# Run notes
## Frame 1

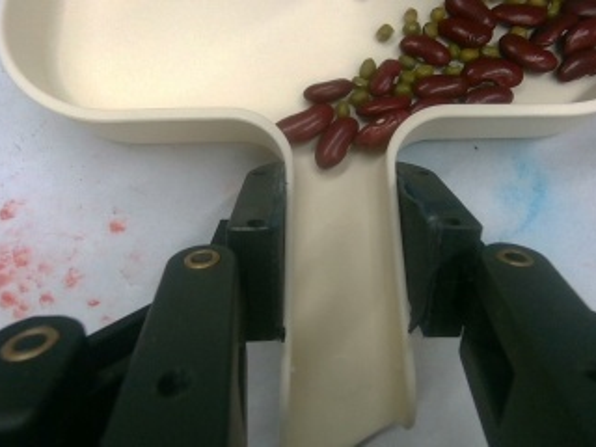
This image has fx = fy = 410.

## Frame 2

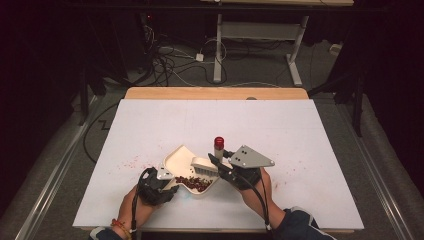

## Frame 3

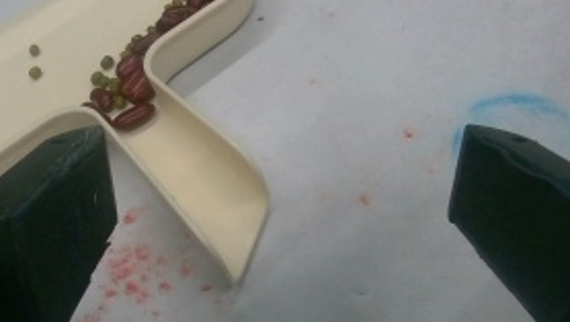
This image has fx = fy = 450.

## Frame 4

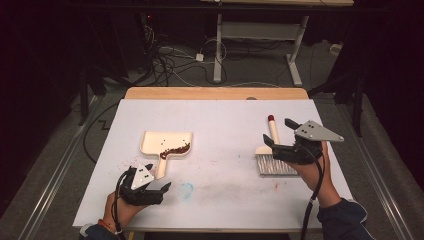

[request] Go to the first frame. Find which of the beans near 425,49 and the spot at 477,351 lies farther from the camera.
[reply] The beans near 425,49
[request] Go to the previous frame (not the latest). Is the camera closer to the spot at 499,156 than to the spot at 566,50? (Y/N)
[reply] Y
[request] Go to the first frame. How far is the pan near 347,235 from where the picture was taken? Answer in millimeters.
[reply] 104 mm
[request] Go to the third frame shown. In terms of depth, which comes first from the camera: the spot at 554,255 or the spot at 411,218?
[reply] The spot at 554,255
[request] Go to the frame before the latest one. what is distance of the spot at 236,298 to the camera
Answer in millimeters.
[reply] 128 mm
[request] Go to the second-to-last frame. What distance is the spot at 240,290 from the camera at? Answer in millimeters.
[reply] 129 mm
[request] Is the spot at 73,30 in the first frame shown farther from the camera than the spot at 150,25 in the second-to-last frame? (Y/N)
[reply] N
